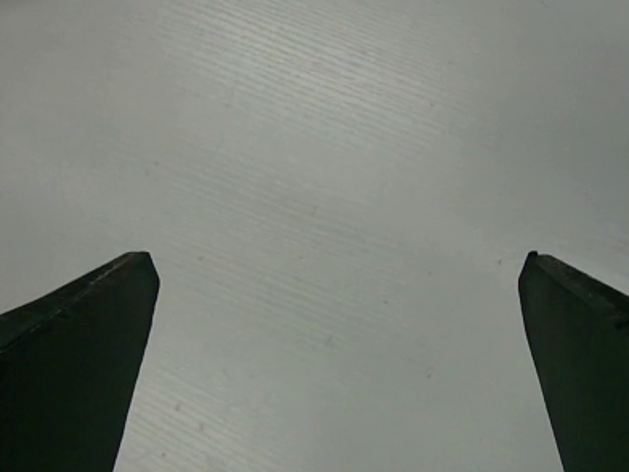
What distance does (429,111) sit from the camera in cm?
33.7

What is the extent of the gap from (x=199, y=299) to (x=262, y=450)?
0.087 metres

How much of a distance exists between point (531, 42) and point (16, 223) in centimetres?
31.7

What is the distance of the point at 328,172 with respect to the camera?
347 millimetres

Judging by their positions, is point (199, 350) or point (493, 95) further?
point (199, 350)

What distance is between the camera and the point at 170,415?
14.15 inches

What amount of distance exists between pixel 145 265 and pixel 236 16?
25.6cm

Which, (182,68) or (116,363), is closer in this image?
(116,363)

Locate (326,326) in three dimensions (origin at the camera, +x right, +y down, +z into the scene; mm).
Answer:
(7, 48, 344)

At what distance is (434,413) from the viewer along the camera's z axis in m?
0.330

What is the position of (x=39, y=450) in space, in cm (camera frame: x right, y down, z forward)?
(-4.1, 3.2, 9.8)

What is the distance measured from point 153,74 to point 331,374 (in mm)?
201

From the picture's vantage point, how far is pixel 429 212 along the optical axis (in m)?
0.335

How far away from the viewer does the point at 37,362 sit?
0.316 feet

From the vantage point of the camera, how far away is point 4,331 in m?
0.097

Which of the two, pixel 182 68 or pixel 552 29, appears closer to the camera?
pixel 552 29

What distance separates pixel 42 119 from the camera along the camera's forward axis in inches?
15.20

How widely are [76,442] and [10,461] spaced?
0.021 metres

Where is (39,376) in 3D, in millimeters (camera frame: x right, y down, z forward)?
(-41, 21, 97)

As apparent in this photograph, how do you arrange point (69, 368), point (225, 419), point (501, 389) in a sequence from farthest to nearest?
point (225, 419)
point (501, 389)
point (69, 368)

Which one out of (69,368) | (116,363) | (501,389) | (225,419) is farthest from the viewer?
(225,419)

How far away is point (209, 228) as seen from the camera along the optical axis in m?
0.360

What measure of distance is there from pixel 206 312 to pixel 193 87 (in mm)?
129
